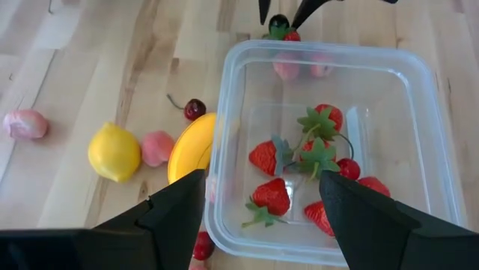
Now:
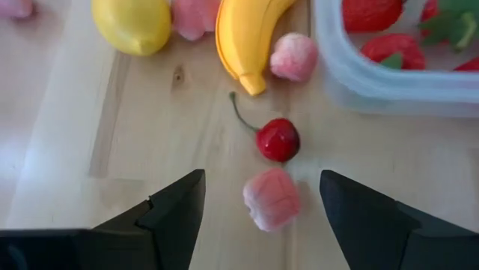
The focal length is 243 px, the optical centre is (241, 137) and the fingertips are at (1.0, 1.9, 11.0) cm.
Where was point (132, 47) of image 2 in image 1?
[111, 179]
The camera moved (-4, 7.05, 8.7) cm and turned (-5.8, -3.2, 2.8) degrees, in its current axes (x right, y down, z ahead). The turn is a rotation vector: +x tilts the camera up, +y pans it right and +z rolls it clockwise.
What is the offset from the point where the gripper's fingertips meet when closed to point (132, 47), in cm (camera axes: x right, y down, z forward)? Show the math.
Same point in image 1: (111, 179)
Lens distortion: small
With the camera's turn undone = (111, 179) rotated by (5.8, 3.2, -2.8) degrees = (131, 159)
Parallax in y = 159 - 47 = 112 px
Pixels from centre = 159 - 137 = 22 px
Depth = (focal length * move down - pixels from centre * move ahead) / parallax = (243 * 7.05 - 22 * 8.7) / 112 = (1713.15 - 191.4) / 112 = 1521.75 / 112 = 13.6 cm
Right of the camera = (x - centre x) * depth / focal length = (132 - 241) * 13.6 / 243 = -6.1 cm
Down from the camera = (y - centre y) * depth / focal length = (47 - 137) * 13.6 / 243 = -5.0 cm
Offset = (right, down, depth) - fingertips = (-6.1, -5.0, 13.6) - (1.0, 1.9, 11.0) = (-7.1, -6.9, 2.6) cm
Between the fingers? no
